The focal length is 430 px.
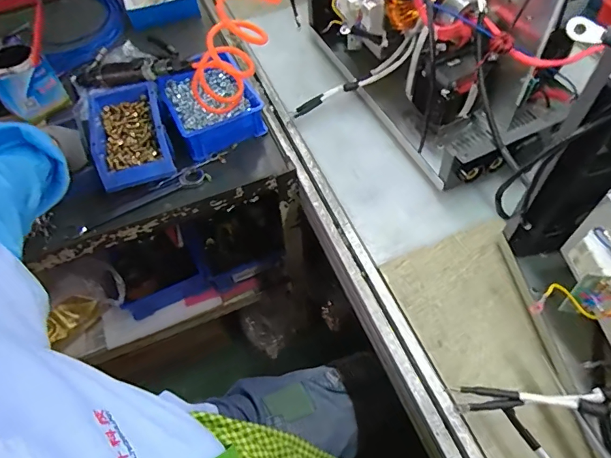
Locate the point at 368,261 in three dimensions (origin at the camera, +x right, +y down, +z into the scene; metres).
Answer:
(0.094, 0.048, 0.646)

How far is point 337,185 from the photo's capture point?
726 millimetres

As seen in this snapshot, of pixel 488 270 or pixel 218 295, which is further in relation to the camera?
pixel 218 295

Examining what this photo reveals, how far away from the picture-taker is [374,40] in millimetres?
743

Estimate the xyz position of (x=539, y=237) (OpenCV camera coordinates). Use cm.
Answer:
(31.7, 1.2, 58.5)

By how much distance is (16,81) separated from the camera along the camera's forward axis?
0.771 m

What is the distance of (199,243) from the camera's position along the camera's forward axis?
1123mm

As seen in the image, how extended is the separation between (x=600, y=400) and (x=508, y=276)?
7.66 inches

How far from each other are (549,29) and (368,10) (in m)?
0.294

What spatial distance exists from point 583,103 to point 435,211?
0.962 ft

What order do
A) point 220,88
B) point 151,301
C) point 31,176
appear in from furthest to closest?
point 151,301
point 220,88
point 31,176

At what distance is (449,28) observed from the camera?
630 mm

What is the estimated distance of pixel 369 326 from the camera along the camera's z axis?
0.592 metres

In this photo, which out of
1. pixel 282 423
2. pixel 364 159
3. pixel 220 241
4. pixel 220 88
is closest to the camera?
pixel 282 423

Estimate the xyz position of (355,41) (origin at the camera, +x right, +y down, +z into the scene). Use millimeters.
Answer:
(92, -345, 794)

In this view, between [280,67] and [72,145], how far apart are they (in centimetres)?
50.9

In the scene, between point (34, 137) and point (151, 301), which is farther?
point (151, 301)

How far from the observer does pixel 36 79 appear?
0.785m

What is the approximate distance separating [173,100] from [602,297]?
2.407 feet

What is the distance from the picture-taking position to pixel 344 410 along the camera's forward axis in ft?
2.239

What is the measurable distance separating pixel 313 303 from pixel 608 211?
889mm

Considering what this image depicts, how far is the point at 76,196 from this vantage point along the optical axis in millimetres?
694

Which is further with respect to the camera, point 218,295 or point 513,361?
point 218,295
